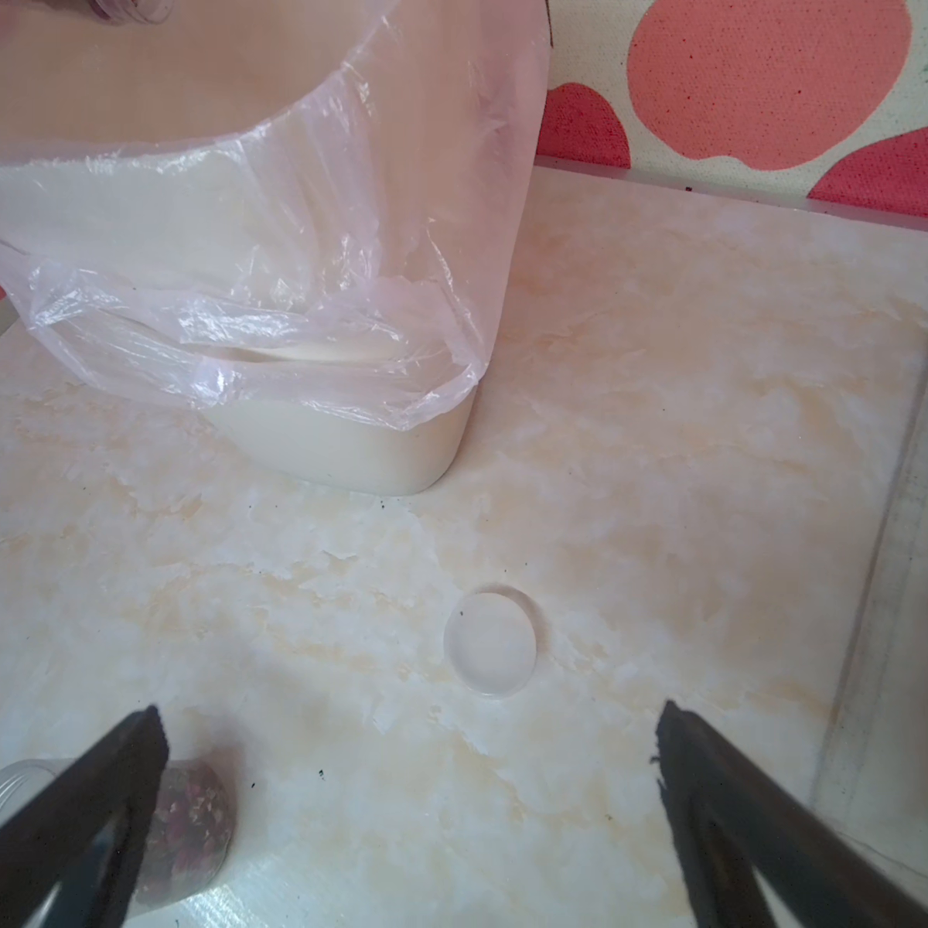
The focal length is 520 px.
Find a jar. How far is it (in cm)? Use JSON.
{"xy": [189, 839], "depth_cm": 27.1}
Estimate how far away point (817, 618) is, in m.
0.289
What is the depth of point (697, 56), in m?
0.427
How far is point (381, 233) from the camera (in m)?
0.173
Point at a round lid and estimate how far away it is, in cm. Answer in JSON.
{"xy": [488, 632], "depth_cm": 32.3}
